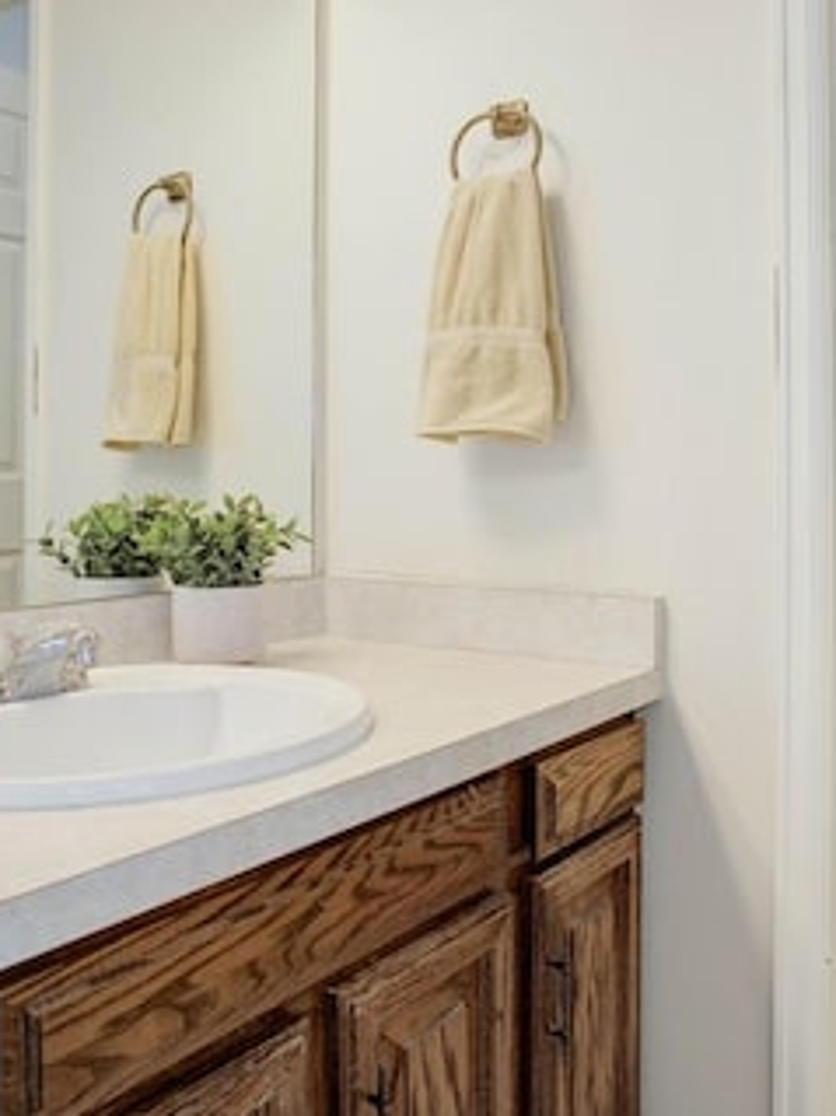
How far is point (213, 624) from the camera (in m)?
1.32
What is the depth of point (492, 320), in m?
1.42
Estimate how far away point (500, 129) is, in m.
1.48
